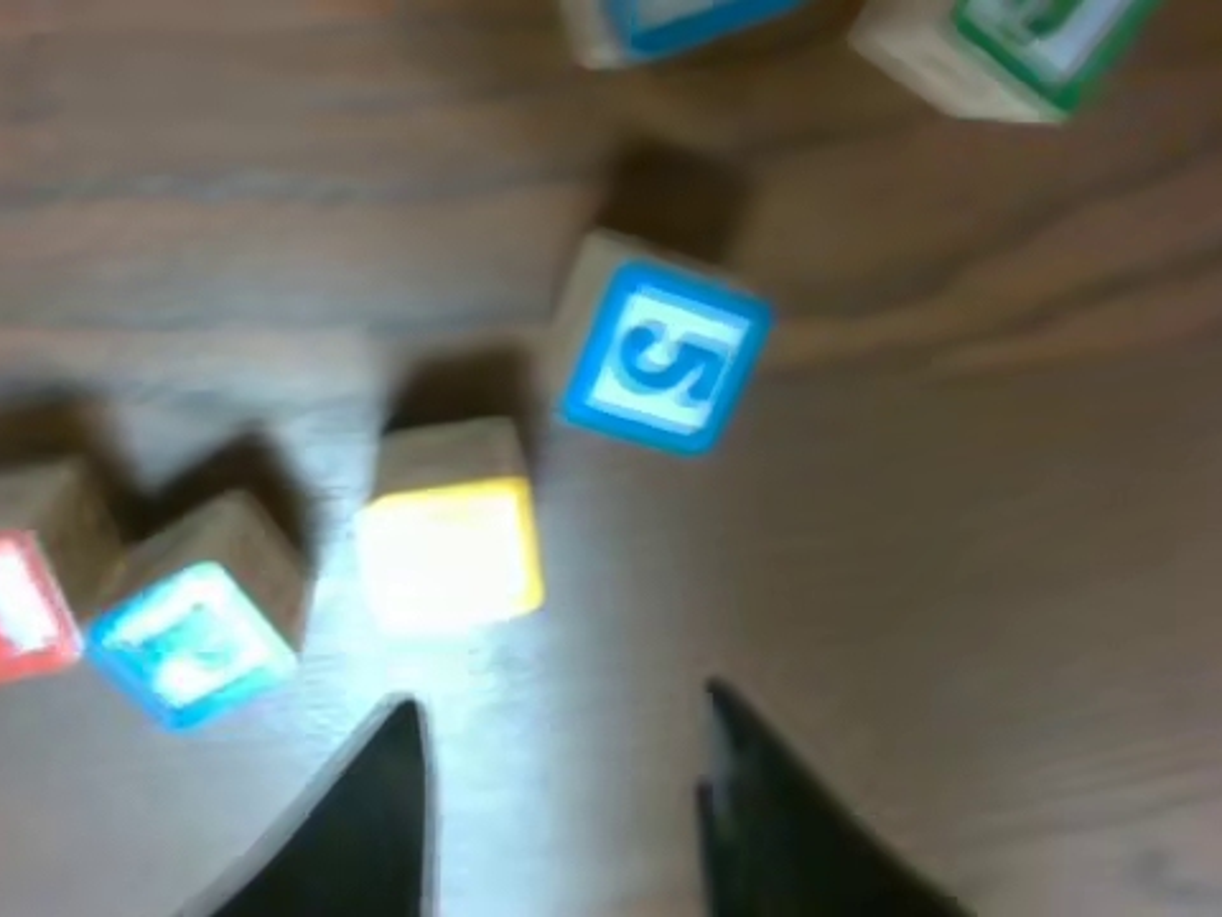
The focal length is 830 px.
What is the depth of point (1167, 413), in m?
0.201
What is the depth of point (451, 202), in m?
0.160
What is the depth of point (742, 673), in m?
0.219
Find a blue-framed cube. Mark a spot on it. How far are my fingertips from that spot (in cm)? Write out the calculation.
Where the fingertips would meet: at (540, 757), depth ≈ 9.5 cm
Blue-framed cube: at (184, 645), depth ≈ 15.8 cm
Forward = object depth - fingertip depth = 15.8 - 9.5 = 6.3 cm
Right of the fingertips ≈ -6.9 cm
Down from the fingertips ≈ 0.2 cm
Distance = √(forward² + right² + down²) = √(6.3² + (-6.9)² + 0.2²) = 9.3 cm
